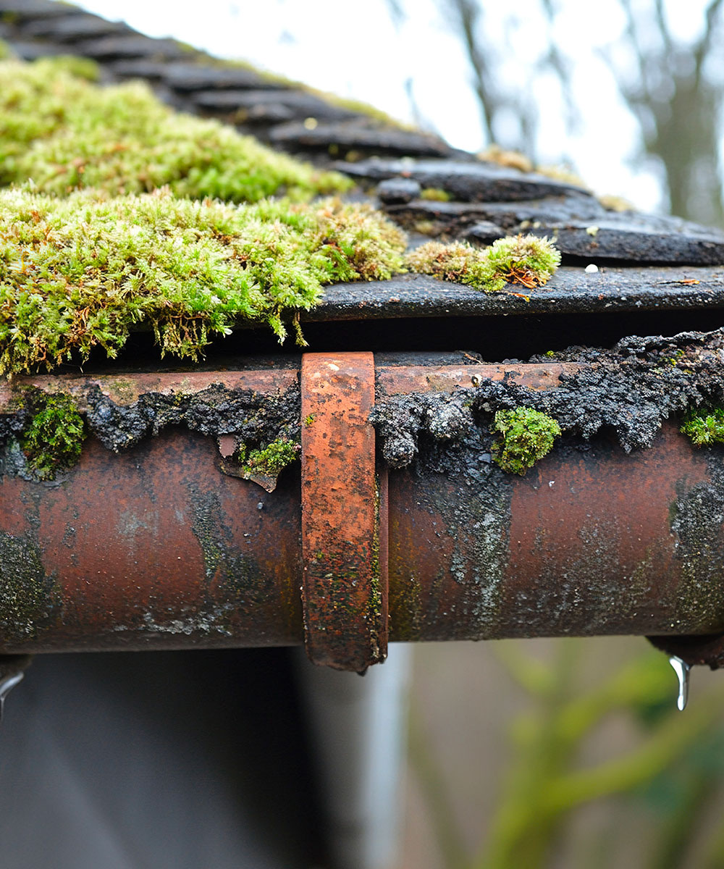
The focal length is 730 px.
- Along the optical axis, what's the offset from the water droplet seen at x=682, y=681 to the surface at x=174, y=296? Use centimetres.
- Approximately -5.1 cm.
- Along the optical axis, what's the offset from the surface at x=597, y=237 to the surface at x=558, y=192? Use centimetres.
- Approximately 5.9 cm.
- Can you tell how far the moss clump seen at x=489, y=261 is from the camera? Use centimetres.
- It's about 22.8 cm away.
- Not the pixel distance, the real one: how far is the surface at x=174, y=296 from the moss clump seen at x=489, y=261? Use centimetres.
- Around 9.6 cm.
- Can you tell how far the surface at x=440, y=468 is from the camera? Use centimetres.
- About 20.8 cm from the camera.
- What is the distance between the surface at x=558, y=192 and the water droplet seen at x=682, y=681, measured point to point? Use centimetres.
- 20.1 cm or so.
